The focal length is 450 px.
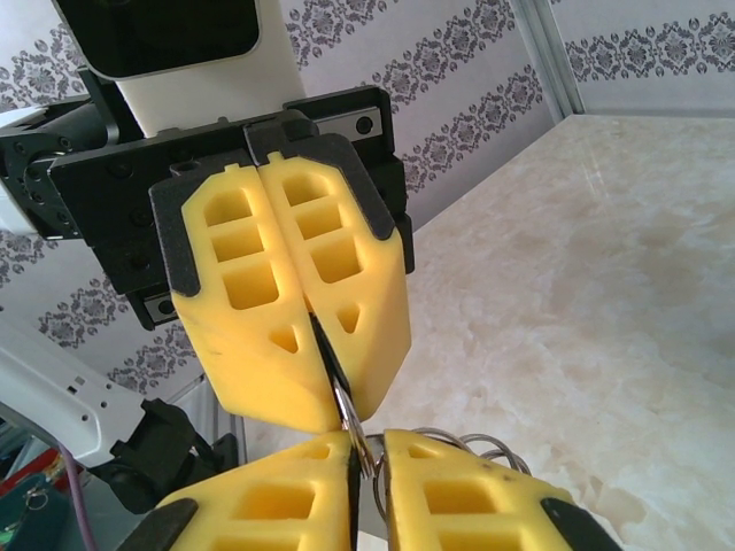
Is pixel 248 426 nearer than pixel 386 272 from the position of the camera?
No

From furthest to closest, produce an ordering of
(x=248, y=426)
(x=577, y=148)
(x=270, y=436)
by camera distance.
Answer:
(x=577, y=148), (x=248, y=426), (x=270, y=436)

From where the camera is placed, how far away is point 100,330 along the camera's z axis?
0.709 m

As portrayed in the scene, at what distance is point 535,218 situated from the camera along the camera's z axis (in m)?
0.594

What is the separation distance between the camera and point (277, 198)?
10.9 centimetres

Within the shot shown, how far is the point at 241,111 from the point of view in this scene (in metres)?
0.139

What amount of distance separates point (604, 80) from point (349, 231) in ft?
2.561

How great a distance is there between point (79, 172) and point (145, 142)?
0.061 feet

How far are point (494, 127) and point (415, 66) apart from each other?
0.181 meters

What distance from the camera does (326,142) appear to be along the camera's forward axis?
0.121 m

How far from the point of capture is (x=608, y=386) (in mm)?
361

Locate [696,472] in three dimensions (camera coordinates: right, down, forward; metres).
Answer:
(0.209, 0.122, 0.284)

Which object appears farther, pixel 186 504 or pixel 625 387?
pixel 625 387

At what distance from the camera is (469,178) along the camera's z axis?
811 millimetres

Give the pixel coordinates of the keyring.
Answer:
(341, 400)

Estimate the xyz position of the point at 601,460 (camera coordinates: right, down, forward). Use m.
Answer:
(0.167, 0.129, 0.321)

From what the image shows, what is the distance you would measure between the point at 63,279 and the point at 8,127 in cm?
53.8

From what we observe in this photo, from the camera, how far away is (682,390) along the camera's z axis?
32.6 cm
